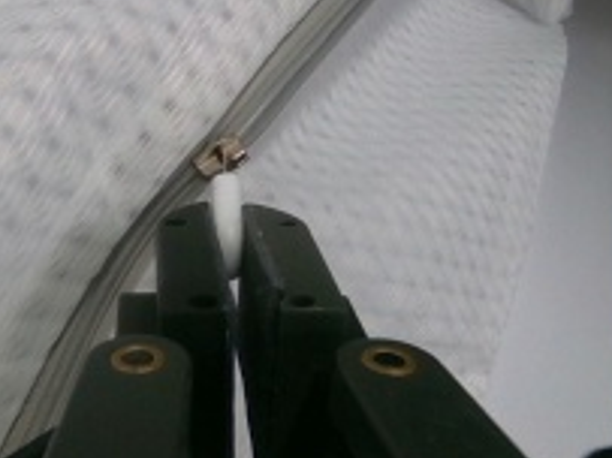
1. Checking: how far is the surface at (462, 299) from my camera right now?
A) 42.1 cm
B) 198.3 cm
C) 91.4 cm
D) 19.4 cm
D) 19.4 cm
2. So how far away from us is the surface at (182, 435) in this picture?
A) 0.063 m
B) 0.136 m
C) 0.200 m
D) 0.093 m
A) 0.063 m
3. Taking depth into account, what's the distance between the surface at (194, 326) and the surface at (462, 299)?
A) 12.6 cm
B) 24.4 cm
A) 12.6 cm
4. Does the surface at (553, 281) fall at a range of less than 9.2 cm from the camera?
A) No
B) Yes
A) No
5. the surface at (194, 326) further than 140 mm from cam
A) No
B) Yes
A) No
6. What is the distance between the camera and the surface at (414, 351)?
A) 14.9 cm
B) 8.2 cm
B) 8.2 cm
